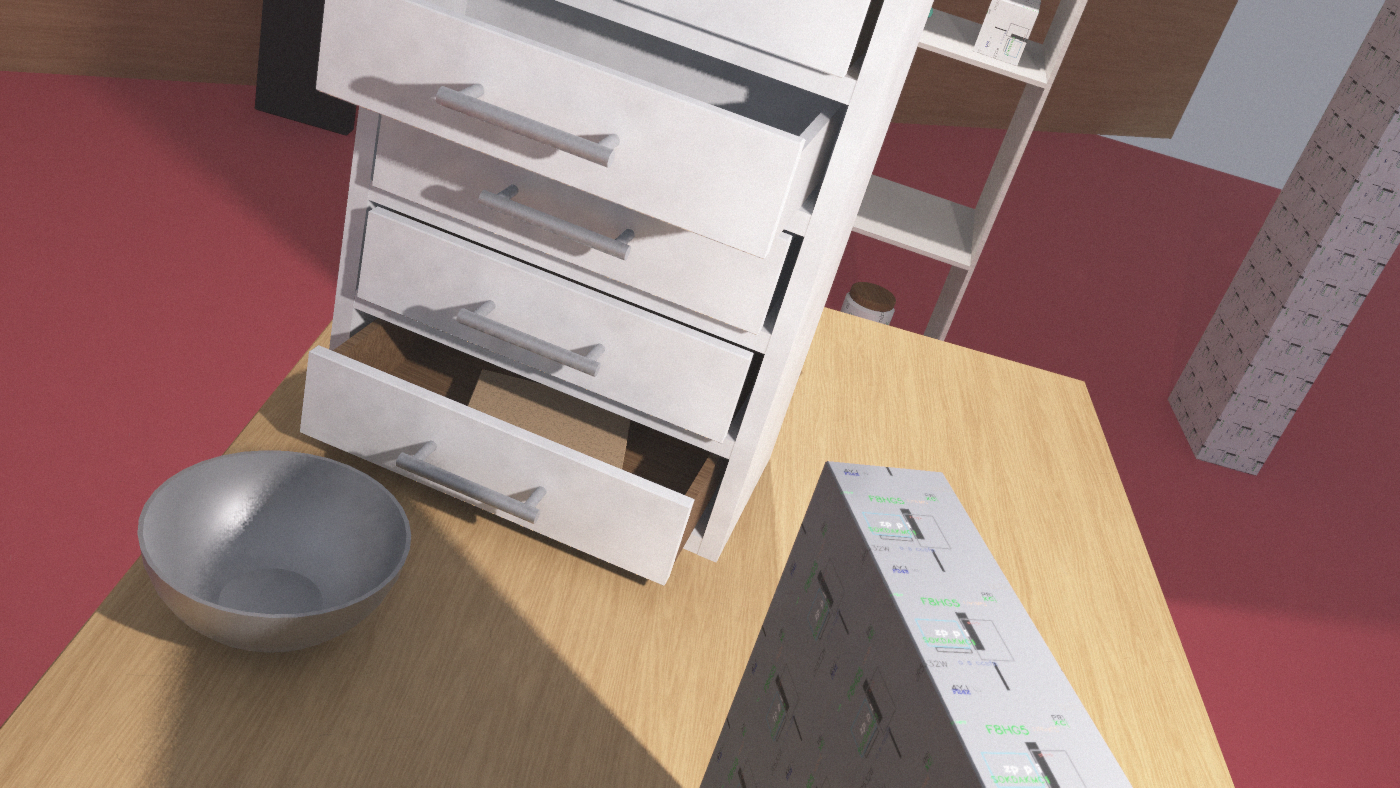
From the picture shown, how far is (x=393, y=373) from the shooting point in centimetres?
103.1

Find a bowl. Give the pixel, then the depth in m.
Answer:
(272, 548), 0.830 m

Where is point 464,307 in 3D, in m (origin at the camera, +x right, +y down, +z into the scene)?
(-0.177, -0.065, 0.913)

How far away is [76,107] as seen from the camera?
9.144ft

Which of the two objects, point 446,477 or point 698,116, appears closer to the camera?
point 698,116

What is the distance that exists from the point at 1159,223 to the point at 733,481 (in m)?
3.762

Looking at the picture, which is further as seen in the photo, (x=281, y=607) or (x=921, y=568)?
(x=281, y=607)

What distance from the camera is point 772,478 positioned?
42.66 inches

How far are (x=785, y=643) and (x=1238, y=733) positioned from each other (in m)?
1.686

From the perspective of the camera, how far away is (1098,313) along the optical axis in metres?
3.382

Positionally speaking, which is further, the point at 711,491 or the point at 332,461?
the point at 711,491

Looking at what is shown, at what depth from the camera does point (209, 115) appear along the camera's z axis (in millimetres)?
2941

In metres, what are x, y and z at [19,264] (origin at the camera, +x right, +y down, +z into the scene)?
(-1.230, -0.234, 2.189)

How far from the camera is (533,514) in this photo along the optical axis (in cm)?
85.5

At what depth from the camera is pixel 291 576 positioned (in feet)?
2.690

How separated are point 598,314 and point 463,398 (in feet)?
0.665

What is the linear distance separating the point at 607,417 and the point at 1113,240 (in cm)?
332.2

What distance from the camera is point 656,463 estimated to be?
1.021 m
